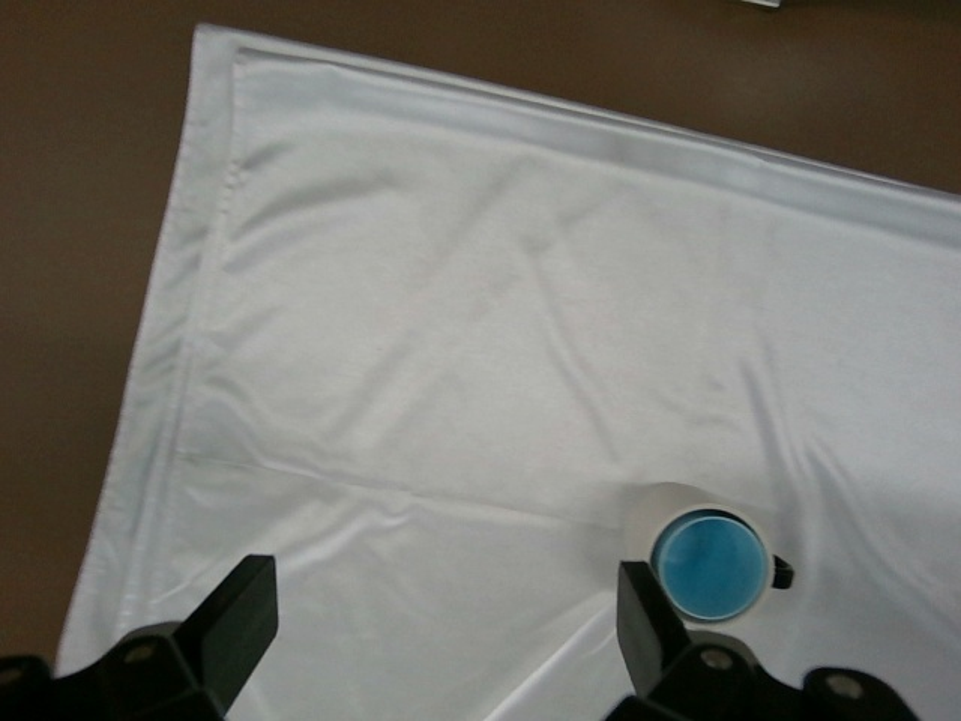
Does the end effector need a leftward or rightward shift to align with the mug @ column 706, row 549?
right

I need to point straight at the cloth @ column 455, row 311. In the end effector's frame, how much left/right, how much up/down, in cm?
1.6 left; 8.0 up

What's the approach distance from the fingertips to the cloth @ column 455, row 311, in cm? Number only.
34.7

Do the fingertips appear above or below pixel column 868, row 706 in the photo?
above

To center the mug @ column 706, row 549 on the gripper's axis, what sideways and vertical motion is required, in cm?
16.9 right; 9.1 down

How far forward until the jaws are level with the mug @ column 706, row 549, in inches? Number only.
9.7

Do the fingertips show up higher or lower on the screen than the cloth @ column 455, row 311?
lower

